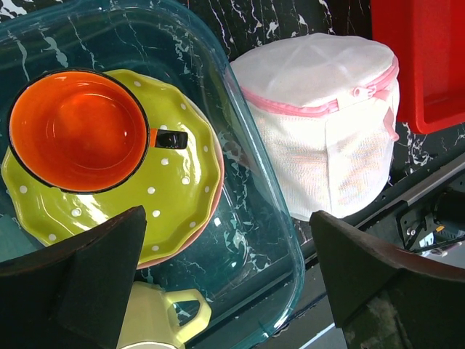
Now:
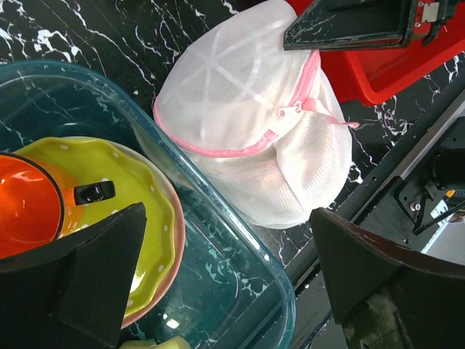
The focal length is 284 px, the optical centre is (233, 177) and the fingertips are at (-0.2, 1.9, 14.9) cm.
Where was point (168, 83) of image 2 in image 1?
[253, 51]
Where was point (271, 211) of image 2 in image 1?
[300, 199]
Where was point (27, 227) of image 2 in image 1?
[84, 153]
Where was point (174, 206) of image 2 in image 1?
[220, 169]
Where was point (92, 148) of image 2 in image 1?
[163, 93]
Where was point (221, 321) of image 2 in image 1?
[222, 285]
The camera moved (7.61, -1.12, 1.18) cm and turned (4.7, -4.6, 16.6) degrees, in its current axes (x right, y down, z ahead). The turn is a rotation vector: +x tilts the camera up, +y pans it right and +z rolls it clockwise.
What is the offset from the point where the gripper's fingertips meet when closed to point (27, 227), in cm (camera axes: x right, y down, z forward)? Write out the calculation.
Same point in image 1: (84, 153)
Lens distortion: small
Corrected for the turn = (84, 153) rotated by (-4.7, 4.6, -16.6) degrees = (114, 215)
Disparity in x = 114 − 27 = 87 px
Pixels from centre = 114 − 233 = -119 px
Depth = (focal length × move right − pixels from centre × move ahead) ÷ disparity = (284 × 7.61 − (-119) × 1.18) ÷ 87 = (2161.24 − (-140.42)) ÷ 87 = 2301.66 ÷ 87 = 26.5 cm
Right of the camera ≈ -19.5 cm
Down from the camera ≈ 4.8 cm
Offset = (right, down, depth) − fingertips = (-19.5, 4.8, 26.5) − (-0.2, 1.9, 14.9) = (-19.3, 2.9, 11.6) cm
Between the fingers? no
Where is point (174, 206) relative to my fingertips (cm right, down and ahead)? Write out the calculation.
Same point in image 1: (220, 169)
Lens distortion: small
Corrected for the turn = (220, 169) rotated by (-4.7, 4.6, -16.6) degrees = (244, 193)
Disparity in x = 244 − 174 = 70 px
Pixels from centre = 244 − 233 = 11 px
Depth = (focal length × move right − pixels from centre × move ahead) ÷ disparity = (284 × 7.61 − 11 × 1.18) ÷ 70 = (2161.24 − 12.98) ÷ 70 = 2148.26 ÷ 70 = 30.7 cm
Right of the camera = (x − centre x) × depth ÷ focal length = (174 − 233) × 30.7 ÷ 284 = -6.4 cm
Down from the camera = (y − centre y) × depth ÷ focal length = (206 − 177) × 30.7 ÷ 284 = 3.1 cm
Offset = (right, down, depth) − fingertips = (-6.4, 3.1, 30.7) − (-0.2, 1.9, 14.9) = (-6.2, 1.2, 15.8) cm
Between the fingers? no
